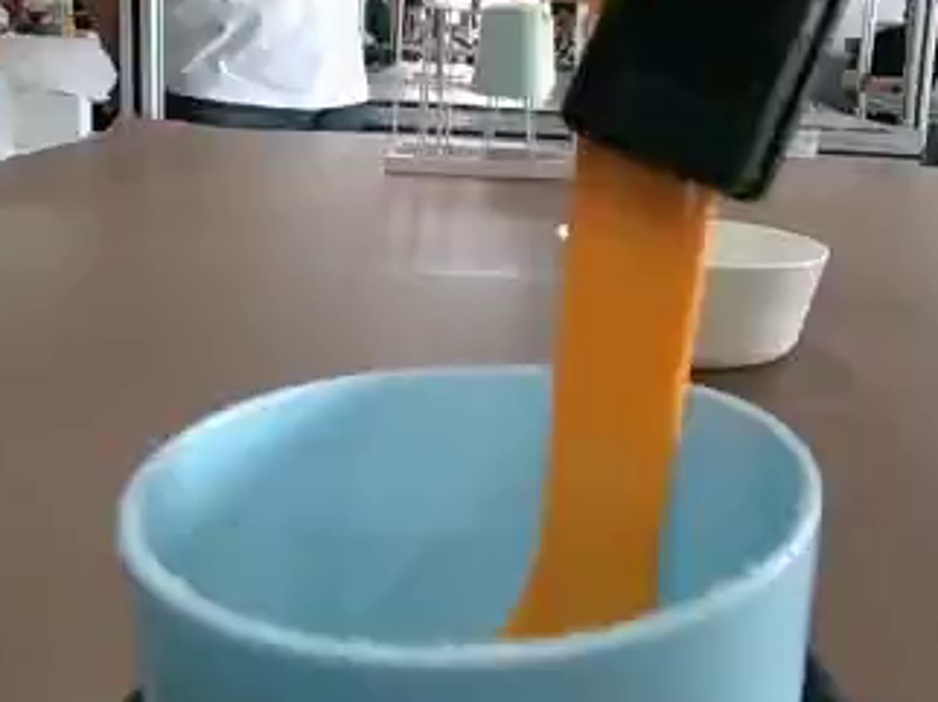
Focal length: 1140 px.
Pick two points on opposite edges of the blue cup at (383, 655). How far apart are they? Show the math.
Real size ~ 5.8 cm
Opposite edges: (138, 655), (805, 655)
Size in pixels = 805 - 138 = 667 px
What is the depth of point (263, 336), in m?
0.479
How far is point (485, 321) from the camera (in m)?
0.522
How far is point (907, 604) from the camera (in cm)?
27.7
